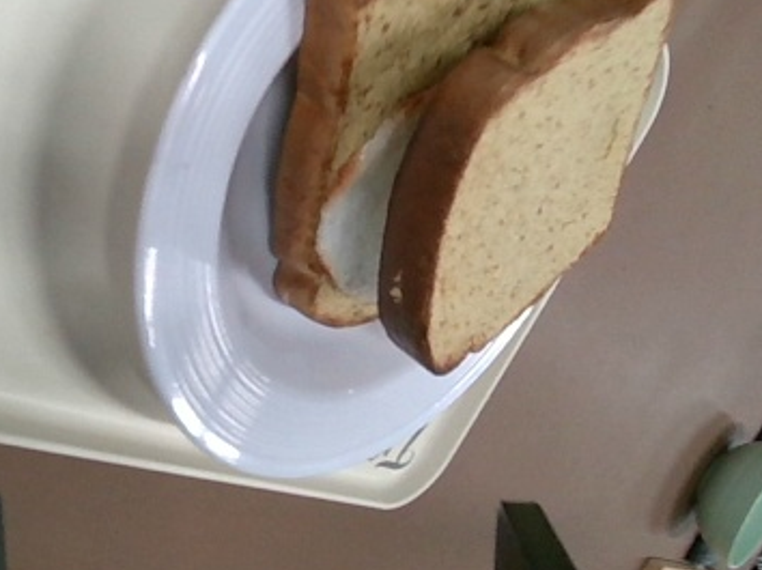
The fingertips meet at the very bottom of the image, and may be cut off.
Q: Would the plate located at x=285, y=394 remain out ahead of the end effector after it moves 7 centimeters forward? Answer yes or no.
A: yes
